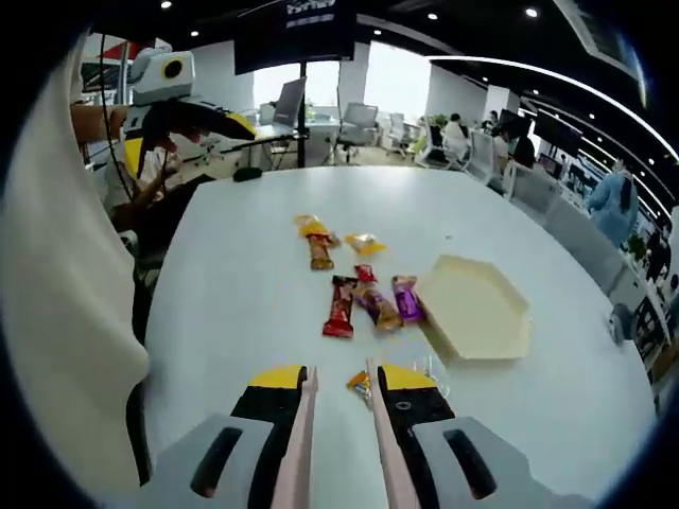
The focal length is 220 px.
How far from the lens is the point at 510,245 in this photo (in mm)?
478

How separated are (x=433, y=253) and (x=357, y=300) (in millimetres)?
201

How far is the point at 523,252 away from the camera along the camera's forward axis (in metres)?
0.461

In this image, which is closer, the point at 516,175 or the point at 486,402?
the point at 486,402

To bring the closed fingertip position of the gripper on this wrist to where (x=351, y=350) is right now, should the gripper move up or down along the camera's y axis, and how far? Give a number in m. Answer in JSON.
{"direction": "down", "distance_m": 0.050}

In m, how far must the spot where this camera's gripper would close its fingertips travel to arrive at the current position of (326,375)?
0.124

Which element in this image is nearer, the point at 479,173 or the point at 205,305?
the point at 205,305

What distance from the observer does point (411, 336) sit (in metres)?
0.272

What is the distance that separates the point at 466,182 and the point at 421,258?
0.676 metres

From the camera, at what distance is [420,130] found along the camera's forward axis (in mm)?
3497

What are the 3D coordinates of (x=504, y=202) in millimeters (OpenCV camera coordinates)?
(682, -256, 751)

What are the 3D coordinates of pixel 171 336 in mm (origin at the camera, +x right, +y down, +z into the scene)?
(-234, 101, 226)

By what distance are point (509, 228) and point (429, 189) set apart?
0.301 m

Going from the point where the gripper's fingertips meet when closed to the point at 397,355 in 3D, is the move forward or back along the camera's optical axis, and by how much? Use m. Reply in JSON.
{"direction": "forward", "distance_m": 0.122}

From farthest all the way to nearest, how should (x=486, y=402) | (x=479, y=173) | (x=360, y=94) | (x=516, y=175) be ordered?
(x=360, y=94)
(x=479, y=173)
(x=516, y=175)
(x=486, y=402)

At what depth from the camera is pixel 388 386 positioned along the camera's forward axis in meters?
0.083

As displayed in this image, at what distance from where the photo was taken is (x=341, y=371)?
23.1cm

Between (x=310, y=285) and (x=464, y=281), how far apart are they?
260 millimetres

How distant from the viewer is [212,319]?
26.0 cm

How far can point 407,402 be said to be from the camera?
0.072 metres

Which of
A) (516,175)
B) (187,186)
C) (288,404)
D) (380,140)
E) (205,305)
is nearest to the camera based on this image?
(288,404)

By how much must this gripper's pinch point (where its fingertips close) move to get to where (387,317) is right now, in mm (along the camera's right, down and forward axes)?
(43, 13, 141)

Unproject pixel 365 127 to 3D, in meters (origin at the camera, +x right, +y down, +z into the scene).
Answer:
(0.267, -1.660, 2.407)

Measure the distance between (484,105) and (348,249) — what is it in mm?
6960

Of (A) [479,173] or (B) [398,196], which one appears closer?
(B) [398,196]

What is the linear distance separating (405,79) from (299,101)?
487.3 cm

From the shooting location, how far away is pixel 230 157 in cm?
345.8
